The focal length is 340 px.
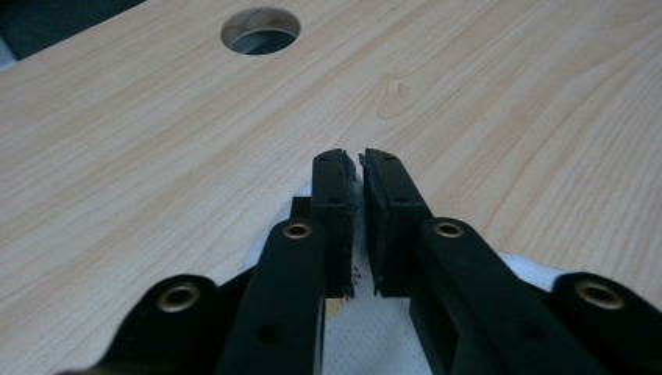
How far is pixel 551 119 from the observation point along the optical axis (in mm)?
169

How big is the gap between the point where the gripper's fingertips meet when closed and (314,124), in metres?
0.069

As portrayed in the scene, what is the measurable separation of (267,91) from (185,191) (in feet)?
0.228

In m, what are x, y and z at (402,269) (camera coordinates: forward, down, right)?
(0.085, 0.021, 0.018)

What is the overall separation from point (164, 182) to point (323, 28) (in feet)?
0.437

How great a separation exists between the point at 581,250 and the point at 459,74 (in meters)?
0.107

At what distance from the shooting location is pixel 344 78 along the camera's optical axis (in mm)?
186

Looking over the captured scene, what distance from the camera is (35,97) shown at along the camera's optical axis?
0.599 ft

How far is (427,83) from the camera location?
184 millimetres

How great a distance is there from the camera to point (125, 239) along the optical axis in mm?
138

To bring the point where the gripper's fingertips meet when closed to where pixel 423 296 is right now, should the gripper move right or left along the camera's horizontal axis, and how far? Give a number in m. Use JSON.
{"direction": "right", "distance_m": 0.017}

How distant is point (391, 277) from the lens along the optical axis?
0.086 meters

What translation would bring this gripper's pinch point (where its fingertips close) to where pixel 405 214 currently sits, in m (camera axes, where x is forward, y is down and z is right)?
(-0.026, 0.011, 0.013)

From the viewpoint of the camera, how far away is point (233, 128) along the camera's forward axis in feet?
0.554

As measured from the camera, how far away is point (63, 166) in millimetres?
158

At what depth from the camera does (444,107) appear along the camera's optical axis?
0.175 meters

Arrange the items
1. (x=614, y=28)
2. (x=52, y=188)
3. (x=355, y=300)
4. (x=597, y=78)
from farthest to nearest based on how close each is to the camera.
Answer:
(x=614, y=28) → (x=597, y=78) → (x=52, y=188) → (x=355, y=300)

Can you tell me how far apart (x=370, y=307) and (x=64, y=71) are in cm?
21.3

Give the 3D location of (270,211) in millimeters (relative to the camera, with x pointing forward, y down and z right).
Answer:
(144, 10, -26)

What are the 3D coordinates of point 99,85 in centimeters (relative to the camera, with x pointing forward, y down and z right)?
(18.7, -5.7, -12.9)

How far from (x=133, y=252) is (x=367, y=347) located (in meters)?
0.098

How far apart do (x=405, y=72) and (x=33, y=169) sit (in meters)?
0.192

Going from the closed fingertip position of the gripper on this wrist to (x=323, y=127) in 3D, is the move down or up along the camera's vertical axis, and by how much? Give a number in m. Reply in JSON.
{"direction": "up", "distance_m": 0.025}

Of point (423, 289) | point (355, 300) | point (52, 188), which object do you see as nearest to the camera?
point (423, 289)

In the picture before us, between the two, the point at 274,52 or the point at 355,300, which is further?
the point at 274,52

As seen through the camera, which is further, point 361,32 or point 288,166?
point 361,32

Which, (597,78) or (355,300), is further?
(597,78)
